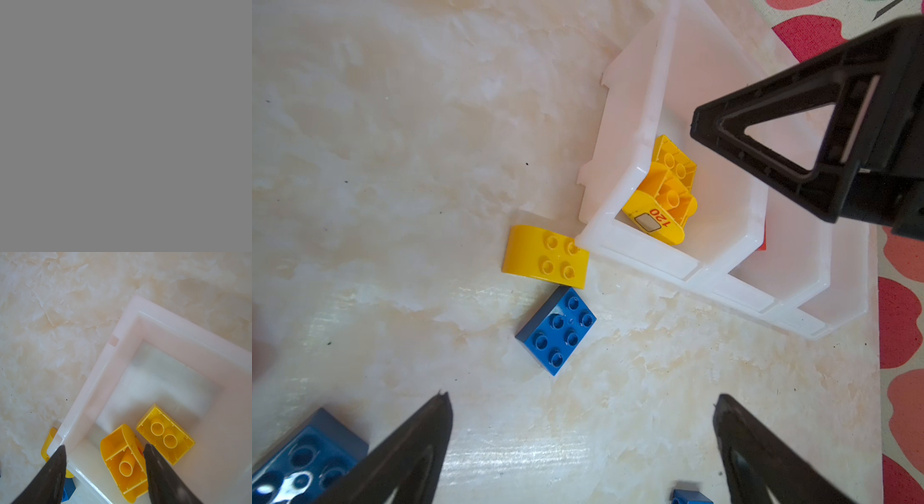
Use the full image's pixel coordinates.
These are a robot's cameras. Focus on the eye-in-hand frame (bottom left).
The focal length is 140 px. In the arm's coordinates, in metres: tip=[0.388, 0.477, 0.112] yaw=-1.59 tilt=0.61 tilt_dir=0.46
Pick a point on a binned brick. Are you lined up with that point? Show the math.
Binned brick: pixel (166, 437)
Spot straight below the gripper: (120, 427)
Error right in the image ≈ 0.045 m
Error up in the image ≈ -0.009 m
Image right, in the arm's axes = (cos(yaw), sin(yaw)) = (cos(-1.59), sin(-1.59)) = (-0.019, -1.000)
Image up, in the arm's axes = (-sin(yaw), cos(yaw)) = (1.000, -0.019)
Move = error right · image right + error up · image up = 0.045 · (-0.019, -1.000) + (-0.009) · (1.000, -0.019) = (-0.010, -0.045) m
New position = tip + move = (0.388, 0.477) + (-0.010, -0.045) = (0.378, 0.432) m
Distance to move = √((-0.010)² + (-0.045)²) = 0.046 m
Lined up (within 0.02 m)? 0.046 ≥ 0.02, so no
